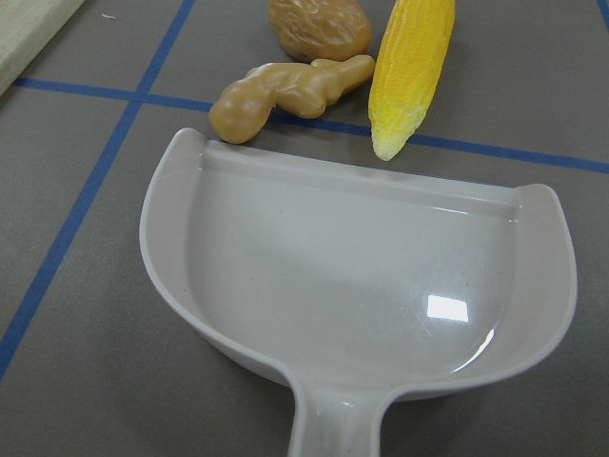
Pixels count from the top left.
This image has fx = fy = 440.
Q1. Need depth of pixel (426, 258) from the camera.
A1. around 26.9 centimeters

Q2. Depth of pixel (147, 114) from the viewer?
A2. around 32.4 centimeters

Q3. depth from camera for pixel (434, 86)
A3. around 31.3 centimeters

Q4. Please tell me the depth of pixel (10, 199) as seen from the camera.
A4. around 27.8 centimeters

